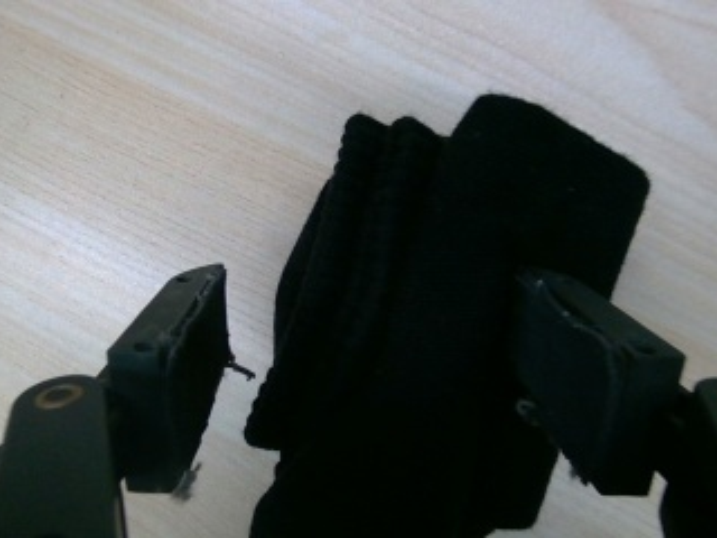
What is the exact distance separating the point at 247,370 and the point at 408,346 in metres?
0.06

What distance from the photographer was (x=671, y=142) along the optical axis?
132 mm

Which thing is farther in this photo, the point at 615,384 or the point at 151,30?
the point at 151,30

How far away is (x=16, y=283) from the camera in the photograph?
0.14m

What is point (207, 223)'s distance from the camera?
0.450ft

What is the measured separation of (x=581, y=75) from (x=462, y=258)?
7.2 cm

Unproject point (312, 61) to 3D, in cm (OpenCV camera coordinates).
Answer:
(-1.3, -5.8, 13.5)

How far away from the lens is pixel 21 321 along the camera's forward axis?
0.14 meters

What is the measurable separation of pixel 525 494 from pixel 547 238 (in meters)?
0.05

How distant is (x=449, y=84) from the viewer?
0.439 ft

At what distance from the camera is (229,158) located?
0.14 m

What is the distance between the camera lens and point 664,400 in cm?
7.0

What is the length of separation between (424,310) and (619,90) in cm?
8.6

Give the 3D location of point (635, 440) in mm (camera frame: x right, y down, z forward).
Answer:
(39, 24, 71)

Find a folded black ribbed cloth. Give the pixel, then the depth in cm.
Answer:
(433, 312), 9.5 cm

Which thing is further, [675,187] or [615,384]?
[675,187]

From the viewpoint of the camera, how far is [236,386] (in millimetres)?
137
